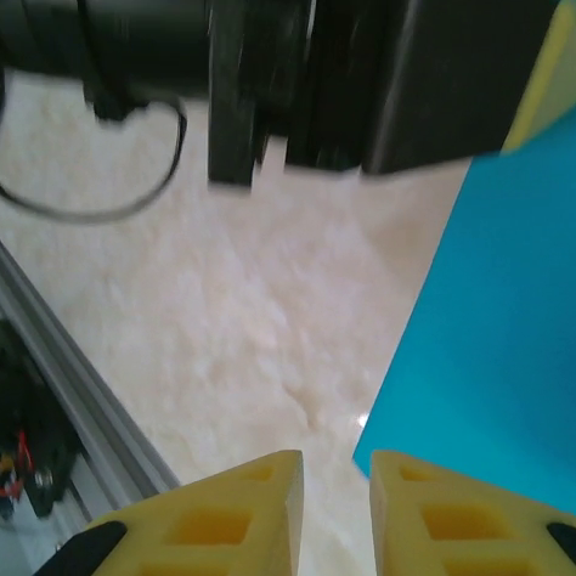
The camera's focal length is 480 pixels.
<question>Robot self-check: advance 10 cm in gripper direction; still short of the grey aluminium rail at (55, 372)?</question>
<answer>Yep</answer>
<question>The grey aluminium rail at (55, 372), left of the hand or right of it?</question>
<answer>left</answer>
